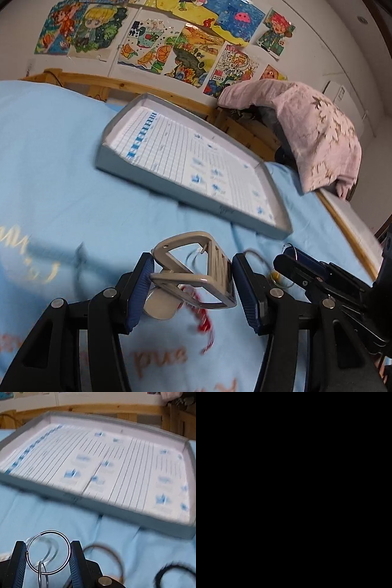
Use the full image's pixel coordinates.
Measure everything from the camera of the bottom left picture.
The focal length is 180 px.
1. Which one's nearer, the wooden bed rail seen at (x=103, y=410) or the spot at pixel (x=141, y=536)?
That would be the spot at pixel (x=141, y=536).
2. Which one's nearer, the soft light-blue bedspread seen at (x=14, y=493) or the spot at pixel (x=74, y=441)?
That would be the soft light-blue bedspread seen at (x=14, y=493).
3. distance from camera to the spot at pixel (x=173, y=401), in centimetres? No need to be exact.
It's about 83 centimetres away.
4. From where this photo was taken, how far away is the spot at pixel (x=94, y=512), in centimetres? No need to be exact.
The depth is 24 centimetres.
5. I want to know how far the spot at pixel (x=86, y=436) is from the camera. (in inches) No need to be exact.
Its depth is about 15 inches.
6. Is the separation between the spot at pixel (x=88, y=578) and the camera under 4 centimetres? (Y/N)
N
